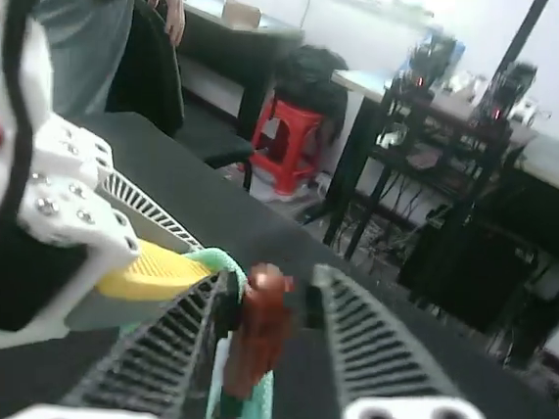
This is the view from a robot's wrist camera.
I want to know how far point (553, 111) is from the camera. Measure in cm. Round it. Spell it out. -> One hundred forty-five centimetres
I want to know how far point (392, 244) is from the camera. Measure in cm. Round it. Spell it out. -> Two hundred two centimetres
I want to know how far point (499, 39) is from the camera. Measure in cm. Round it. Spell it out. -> One hundred fifty-two centimetres
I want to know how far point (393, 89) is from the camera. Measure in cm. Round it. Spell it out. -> One hundred twenty-one centimetres
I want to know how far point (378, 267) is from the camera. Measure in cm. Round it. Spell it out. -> One hundred eighty-nine centimetres
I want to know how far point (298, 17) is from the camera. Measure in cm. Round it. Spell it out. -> One hundred ninety-eight centimetres
